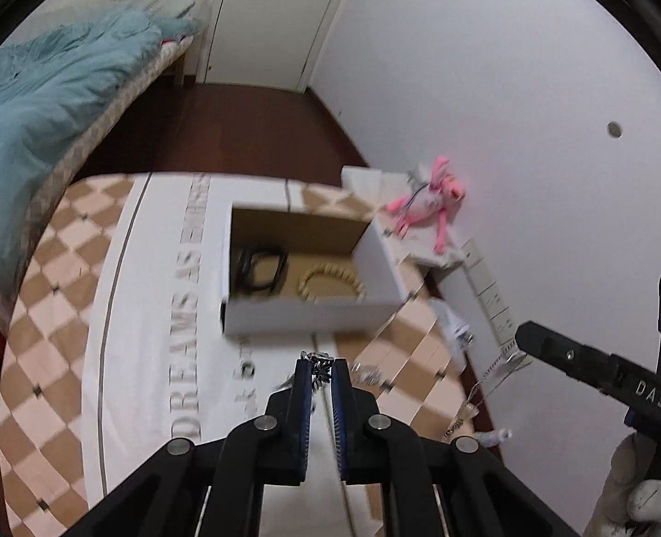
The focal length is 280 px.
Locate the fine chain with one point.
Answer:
[485, 388]

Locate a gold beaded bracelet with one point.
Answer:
[333, 282]

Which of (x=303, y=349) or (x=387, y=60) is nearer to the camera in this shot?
(x=303, y=349)

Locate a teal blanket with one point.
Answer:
(40, 118)

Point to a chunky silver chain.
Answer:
[319, 374]

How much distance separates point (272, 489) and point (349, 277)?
0.871ft

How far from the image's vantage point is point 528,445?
22.72 inches

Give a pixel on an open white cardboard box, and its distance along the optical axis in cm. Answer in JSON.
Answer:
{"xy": [308, 317], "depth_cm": 26.6}

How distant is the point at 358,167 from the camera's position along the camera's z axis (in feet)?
4.939

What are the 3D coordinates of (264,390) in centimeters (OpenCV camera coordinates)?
(-6.3, 11.6, 24.9)

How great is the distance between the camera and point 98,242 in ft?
0.882

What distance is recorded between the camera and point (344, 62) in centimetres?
156.2

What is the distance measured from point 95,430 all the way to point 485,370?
0.981m

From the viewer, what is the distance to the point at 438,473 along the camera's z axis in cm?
6.0

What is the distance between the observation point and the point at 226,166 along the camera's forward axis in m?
1.165

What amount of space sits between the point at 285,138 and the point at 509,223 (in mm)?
1259

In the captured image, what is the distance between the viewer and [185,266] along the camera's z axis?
29.9 cm

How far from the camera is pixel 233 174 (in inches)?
45.12

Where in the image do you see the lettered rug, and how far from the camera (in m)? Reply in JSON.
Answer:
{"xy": [142, 349], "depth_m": 0.224}

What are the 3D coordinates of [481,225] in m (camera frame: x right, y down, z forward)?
(0.489, -0.147, 0.821)

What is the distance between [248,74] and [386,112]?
4.705ft

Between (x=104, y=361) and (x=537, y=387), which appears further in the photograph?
(x=537, y=387)

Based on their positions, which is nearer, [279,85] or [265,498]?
[265,498]
